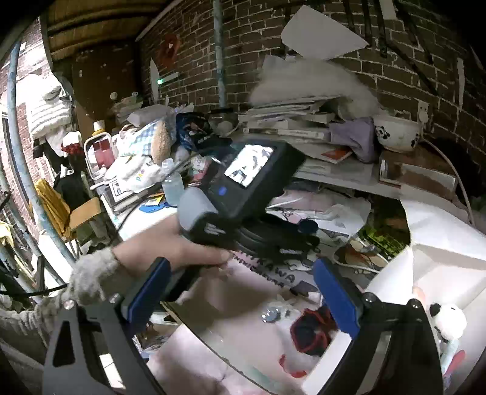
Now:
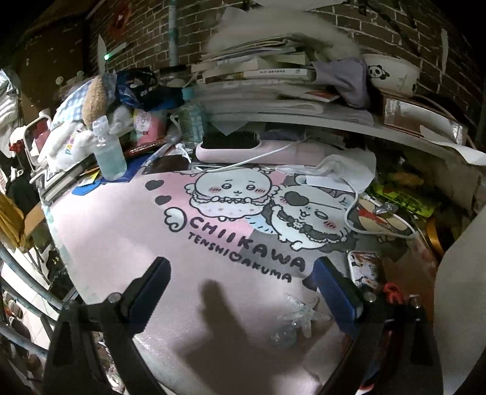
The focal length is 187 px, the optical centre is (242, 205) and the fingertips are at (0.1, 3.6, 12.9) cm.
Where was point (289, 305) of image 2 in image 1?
[276, 299]
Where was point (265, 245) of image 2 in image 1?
[273, 264]
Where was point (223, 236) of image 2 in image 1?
[248, 256]
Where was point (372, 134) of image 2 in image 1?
[366, 190]
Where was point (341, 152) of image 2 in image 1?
[346, 201]
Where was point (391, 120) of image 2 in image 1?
[385, 177]
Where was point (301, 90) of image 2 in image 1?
[319, 150]
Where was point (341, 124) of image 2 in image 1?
[343, 182]
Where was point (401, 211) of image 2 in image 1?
[384, 252]
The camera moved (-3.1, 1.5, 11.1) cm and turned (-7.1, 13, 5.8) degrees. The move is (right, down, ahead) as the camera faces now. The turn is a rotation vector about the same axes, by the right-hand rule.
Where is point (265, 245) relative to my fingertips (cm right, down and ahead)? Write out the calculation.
In image 1: (273, 264)
Lens distortion: too large to triangulate
Depth ≈ 16.9 cm
Right of the camera = (x − centre x) × depth / focal length = (265 − 242) × 16.9 / 187 = 2.1 cm
Down from the camera = (y − centre y) × depth / focal length = (245 − 205) × 16.9 / 187 = 3.6 cm
Offset = (right, down, depth) − fingertips = (2.1, 3.6, 16.9) − (0.1, 3.6, 12.9) = (2.0, 0.0, 4.0) cm
Between the fingers? no
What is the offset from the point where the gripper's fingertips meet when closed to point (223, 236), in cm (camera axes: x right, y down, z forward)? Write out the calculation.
In image 1: (248, 256)
Lens distortion: too large to triangulate
Depth ≈ 17.7 cm
Right of the camera = (x − centre x) × depth / focal length = (223 − 242) × 17.7 / 187 = -1.8 cm
Down from the camera = (y − centre y) × depth / focal length = (236 − 205) × 17.7 / 187 = 2.9 cm
Offset = (right, down, depth) − fingertips = (-1.8, 2.9, 17.7) − (0.1, 3.6, 12.9) = (-1.9, -0.7, 4.8) cm
Between the fingers? no
